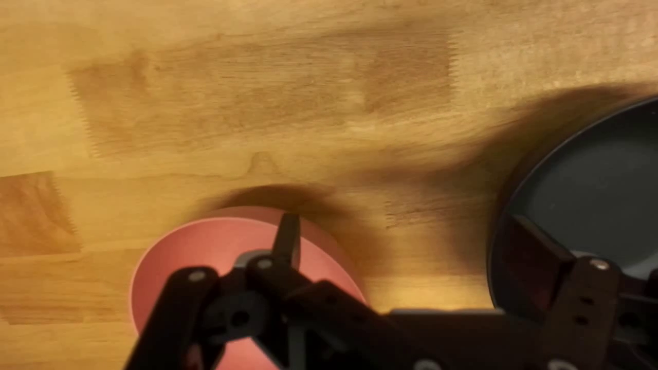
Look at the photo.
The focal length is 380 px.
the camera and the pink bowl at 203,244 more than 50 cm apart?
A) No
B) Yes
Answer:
A)
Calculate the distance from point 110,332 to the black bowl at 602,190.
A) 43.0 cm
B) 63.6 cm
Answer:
A)
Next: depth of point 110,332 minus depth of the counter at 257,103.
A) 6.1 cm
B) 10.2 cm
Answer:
B)
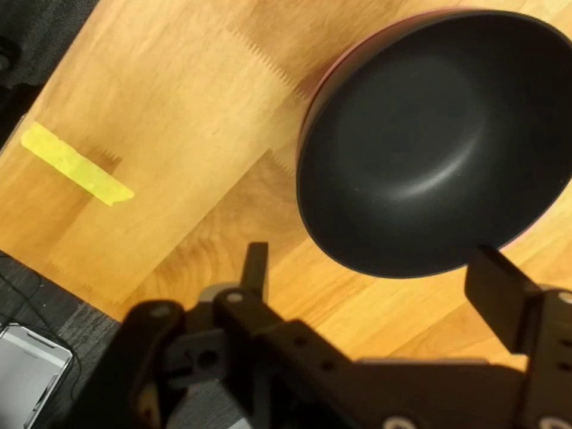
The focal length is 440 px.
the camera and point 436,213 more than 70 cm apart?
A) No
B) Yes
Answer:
A)
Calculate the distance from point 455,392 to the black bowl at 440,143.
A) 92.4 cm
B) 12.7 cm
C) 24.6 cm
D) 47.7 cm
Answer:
C)
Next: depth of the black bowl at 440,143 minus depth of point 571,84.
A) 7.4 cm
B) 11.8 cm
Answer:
A)
